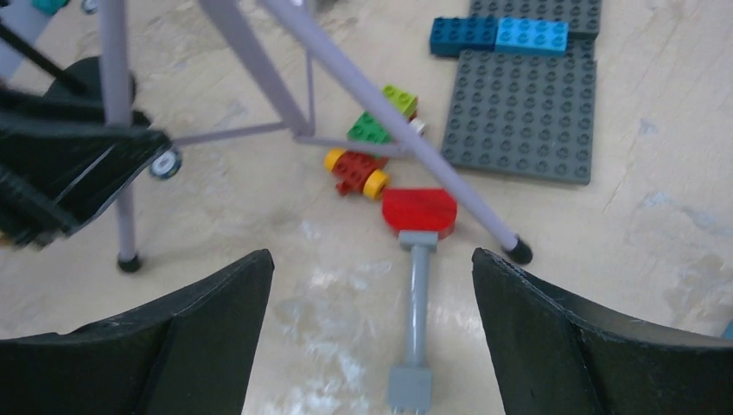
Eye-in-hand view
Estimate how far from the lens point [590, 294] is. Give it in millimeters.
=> Approximately 302 millimeters
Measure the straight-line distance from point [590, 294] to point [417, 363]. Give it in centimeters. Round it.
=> Approximately 15 centimeters
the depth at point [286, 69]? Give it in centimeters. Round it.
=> Approximately 43 centimeters
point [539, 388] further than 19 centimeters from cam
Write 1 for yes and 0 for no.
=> 0
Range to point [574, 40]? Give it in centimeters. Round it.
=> Approximately 37 centimeters
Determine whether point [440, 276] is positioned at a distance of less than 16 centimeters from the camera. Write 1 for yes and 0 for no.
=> 0
